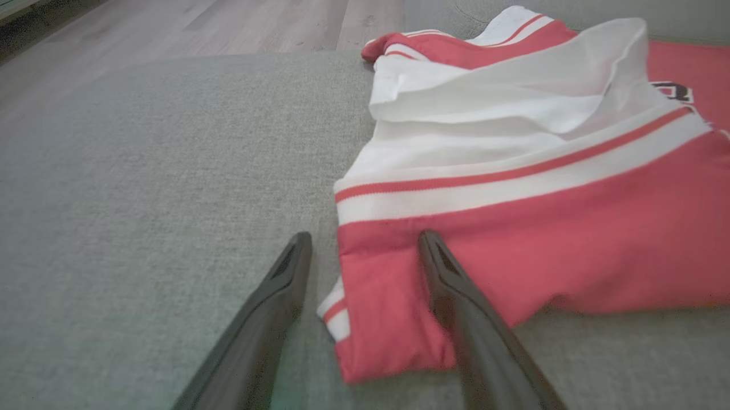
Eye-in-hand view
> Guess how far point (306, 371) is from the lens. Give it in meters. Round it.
0.08
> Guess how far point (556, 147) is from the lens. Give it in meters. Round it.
0.10
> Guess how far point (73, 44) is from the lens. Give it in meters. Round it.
1.17
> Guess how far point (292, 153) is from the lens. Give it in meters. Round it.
0.14
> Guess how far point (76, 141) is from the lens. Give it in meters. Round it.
0.16
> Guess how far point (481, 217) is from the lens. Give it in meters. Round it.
0.10
